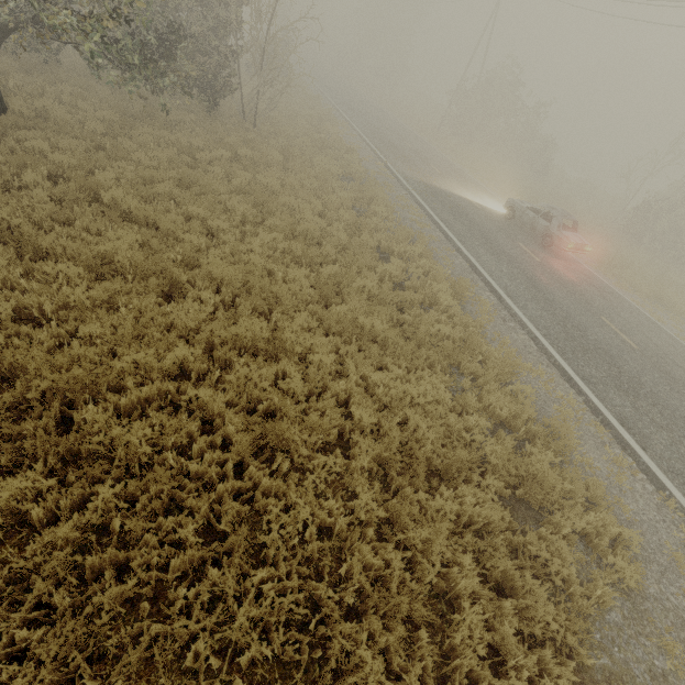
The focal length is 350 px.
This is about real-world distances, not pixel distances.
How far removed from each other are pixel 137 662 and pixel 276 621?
4.18 ft

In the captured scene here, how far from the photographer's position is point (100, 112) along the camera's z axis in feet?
37.7

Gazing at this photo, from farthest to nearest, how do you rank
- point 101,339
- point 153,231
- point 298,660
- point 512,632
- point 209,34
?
point 209,34 > point 153,231 > point 101,339 > point 512,632 > point 298,660

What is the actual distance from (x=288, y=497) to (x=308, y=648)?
151 centimetres

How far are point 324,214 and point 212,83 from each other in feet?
29.9

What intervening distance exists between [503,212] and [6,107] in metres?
19.7

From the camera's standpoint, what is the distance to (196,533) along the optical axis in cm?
415

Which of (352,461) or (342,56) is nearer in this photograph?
(352,461)

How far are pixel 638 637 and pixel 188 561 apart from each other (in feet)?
18.9

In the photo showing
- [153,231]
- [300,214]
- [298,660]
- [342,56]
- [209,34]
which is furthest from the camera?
[342,56]

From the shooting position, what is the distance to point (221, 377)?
19.1 feet

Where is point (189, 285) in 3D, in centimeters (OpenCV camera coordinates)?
(-302, -113, 698)

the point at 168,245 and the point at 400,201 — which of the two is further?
the point at 400,201

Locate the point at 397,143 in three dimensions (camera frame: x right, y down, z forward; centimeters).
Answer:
(376, -1359, 2401)

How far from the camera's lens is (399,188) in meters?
16.8

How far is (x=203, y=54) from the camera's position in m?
14.2

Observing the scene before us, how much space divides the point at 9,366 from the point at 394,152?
2226cm

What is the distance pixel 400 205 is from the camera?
48.4 ft

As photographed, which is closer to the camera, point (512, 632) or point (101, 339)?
point (512, 632)

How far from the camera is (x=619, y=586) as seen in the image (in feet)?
16.4

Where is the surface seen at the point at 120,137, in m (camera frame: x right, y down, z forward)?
(-6.43, -5.93, 10.26)

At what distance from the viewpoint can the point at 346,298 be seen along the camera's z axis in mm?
8056

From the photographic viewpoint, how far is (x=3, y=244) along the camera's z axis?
21.9 feet
